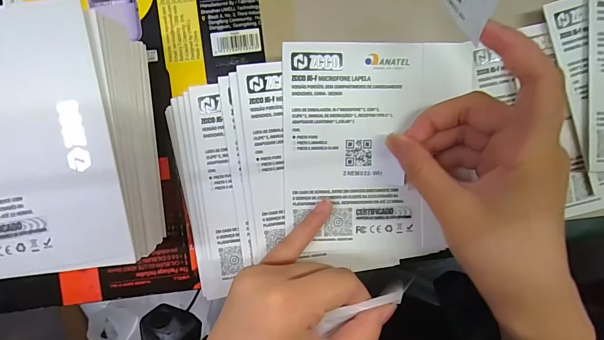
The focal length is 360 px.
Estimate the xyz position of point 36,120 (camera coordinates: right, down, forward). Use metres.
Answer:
(-0.122, -0.023, 0.163)

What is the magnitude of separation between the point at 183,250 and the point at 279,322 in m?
0.104

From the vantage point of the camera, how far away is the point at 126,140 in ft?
0.586

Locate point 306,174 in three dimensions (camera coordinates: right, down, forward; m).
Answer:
(0.003, 0.003, 0.206)

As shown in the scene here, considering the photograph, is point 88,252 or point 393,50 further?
point 393,50

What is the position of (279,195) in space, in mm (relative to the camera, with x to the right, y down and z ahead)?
(-13, 15, 206)

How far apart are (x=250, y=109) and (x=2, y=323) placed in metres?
1.356

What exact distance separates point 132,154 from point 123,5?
102mm

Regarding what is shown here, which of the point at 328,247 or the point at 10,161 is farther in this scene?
the point at 328,247

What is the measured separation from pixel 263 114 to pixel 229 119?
0.067 ft

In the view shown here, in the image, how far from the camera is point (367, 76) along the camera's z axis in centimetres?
20.3

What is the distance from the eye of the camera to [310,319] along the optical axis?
0.154 metres

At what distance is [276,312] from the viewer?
148 millimetres

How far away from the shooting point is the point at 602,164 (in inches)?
8.44

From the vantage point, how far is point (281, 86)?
0.201 metres

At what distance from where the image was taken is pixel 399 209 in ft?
0.689

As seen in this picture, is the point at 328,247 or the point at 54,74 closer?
the point at 54,74

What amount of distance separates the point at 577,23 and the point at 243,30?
20.3cm

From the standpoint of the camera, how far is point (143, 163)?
0.197 meters

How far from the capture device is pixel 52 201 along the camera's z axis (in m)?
0.167

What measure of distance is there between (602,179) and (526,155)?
11.3 cm
